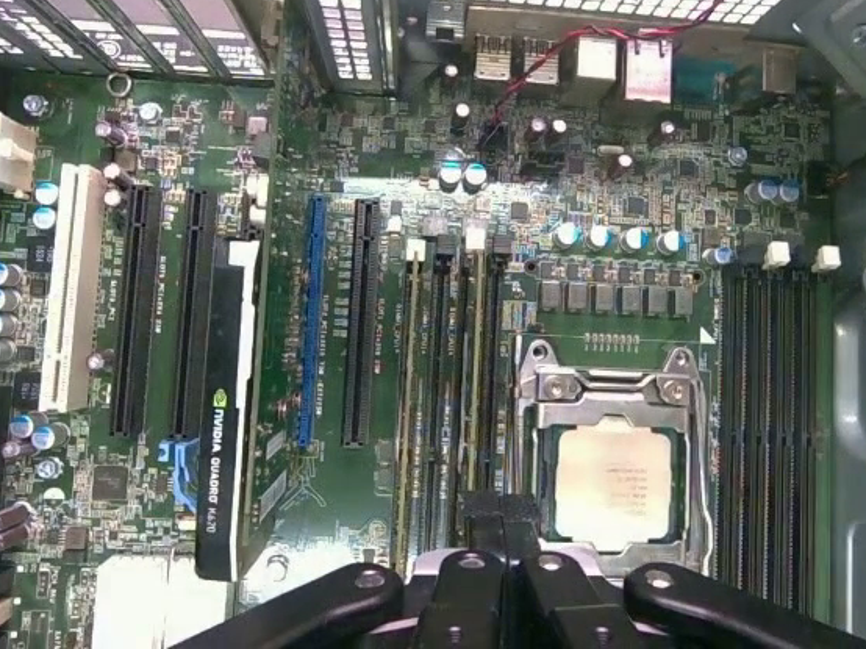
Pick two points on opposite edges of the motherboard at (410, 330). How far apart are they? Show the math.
Real size ≈ 31.2 cm
Endpoints: (7, 340), (831, 320)
Apparent size = √((831 - 7)² + (340 - 320)²) = 824 px
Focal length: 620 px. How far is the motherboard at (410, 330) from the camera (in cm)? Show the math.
Depth = focal length × real size / apparent size = 620 × 31.2 / 824 = 23.5 cm
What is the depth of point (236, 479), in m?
0.16
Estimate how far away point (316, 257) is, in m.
0.23
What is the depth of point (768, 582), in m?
0.23
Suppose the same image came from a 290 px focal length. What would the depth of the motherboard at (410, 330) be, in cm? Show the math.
Depth = focal length × real size / apparent size = 290 × 31.2 / 824 = 11.0 cm
